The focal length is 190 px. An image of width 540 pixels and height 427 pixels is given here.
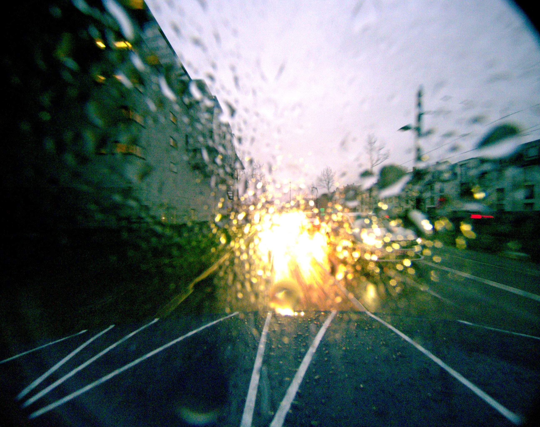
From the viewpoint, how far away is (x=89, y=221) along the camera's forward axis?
15.8 meters

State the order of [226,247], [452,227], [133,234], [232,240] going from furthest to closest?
[452,227], [133,234], [232,240], [226,247]

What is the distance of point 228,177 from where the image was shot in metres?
39.5

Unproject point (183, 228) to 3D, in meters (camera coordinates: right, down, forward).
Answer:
(-9.03, 1.30, 19.61)

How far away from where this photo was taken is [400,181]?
95.9 ft

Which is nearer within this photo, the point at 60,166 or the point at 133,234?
the point at 133,234

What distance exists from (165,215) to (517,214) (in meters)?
53.6

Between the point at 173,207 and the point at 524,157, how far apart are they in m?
54.6

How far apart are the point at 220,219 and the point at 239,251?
29.4 metres

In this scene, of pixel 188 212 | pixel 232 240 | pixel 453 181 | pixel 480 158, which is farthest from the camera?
pixel 453 181

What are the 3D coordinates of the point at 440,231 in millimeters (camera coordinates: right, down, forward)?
(12470, 1138, 13950)

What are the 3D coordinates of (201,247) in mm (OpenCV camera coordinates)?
(-2864, 1312, 7779)

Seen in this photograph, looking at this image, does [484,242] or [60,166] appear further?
[60,166]

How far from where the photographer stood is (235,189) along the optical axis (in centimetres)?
5799

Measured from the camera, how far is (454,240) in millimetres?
8712

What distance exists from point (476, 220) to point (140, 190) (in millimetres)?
37232

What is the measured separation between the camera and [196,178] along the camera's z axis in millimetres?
28779

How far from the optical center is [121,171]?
1571cm

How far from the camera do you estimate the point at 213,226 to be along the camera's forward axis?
2216cm

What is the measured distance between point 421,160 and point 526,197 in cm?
3848

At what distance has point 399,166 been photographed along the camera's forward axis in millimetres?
29728

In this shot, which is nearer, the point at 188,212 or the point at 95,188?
the point at 95,188

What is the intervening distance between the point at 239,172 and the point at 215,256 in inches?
450
